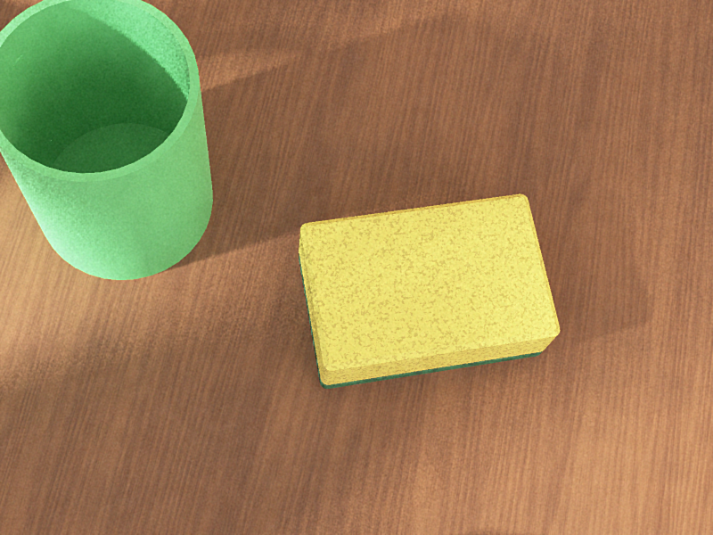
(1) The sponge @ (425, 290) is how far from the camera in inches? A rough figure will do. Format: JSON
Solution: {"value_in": 16}
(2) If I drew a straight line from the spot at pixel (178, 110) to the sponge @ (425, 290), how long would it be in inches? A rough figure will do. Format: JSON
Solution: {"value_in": 5}
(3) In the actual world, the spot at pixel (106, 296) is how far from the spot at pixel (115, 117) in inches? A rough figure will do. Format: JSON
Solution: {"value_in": 3}
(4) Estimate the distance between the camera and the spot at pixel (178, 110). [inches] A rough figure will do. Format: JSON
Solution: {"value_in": 17}
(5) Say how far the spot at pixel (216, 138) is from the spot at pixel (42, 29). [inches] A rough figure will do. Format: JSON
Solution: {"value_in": 4}
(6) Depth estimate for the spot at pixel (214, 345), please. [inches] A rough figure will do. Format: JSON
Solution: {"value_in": 17}
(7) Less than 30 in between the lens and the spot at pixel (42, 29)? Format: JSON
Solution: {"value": true}
